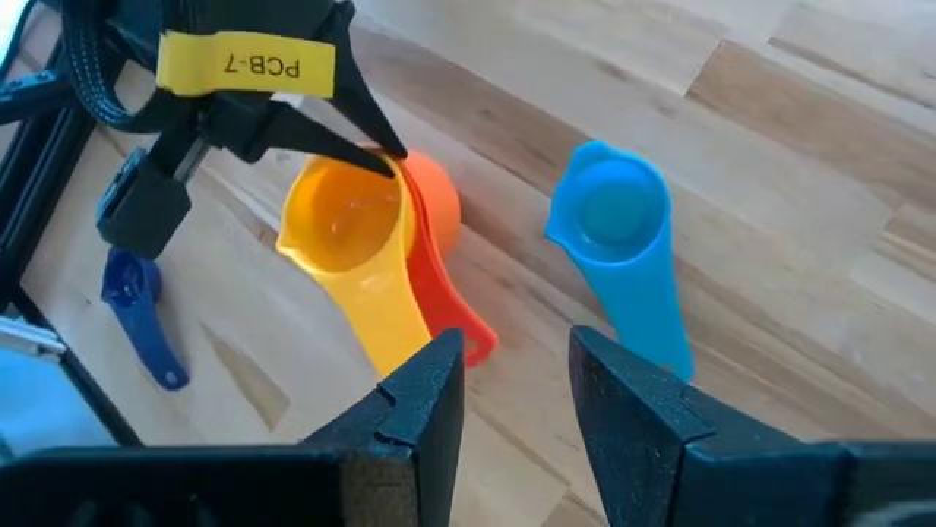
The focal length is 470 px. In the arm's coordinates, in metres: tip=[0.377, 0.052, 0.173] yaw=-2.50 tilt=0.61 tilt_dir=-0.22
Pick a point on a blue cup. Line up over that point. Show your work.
Blue cup: pixel (609, 227)
Where the gripper would land: (622, 326)
Error right in the image ~ -0.005 m
Error up in the image ~ 0.054 m
Image right, in the arm's axes = (cos(yaw), sin(yaw)) = (cos(-2.50), sin(-2.50)) = (-0.801, -0.598)
Image up, in the arm's axes = (-sin(yaw), cos(yaw)) = (0.598, -0.801)
Move = error right * image right + error up * image up = -0.005 * (-0.801, -0.598) + 0.054 * (0.598, -0.801) = (0.036, -0.040) m
New position = tip + move = (0.377, 0.052) + (0.036, -0.040) = (0.413, 0.012) m
Length of the move = sqrt(0.036**2 + (-0.040)**2) = 0.054 m
Already lined up (within 0.02 m)? 0.054 >= 0.02, so no
